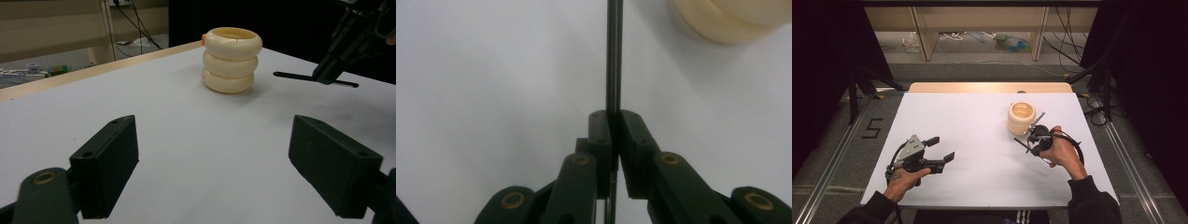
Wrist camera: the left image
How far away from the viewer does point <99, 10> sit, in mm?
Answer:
1325
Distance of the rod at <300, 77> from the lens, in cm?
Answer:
31.8
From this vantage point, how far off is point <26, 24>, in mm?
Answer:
1218
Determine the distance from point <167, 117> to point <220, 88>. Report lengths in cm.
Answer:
11.5
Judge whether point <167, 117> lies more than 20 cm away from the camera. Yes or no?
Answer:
yes
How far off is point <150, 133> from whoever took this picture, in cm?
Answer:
27.2
